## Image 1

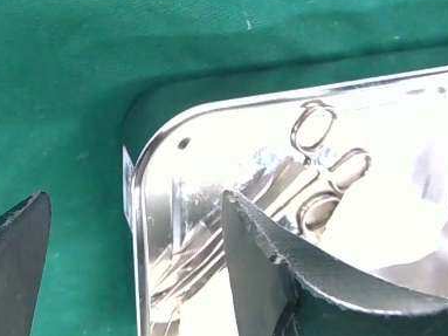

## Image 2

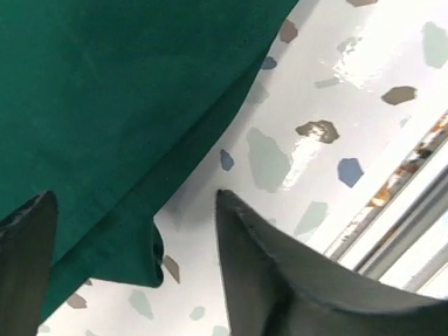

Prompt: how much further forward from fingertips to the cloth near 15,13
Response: about 63 mm

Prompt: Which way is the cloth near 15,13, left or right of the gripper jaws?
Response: left

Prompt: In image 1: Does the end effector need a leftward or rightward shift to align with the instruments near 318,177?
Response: right

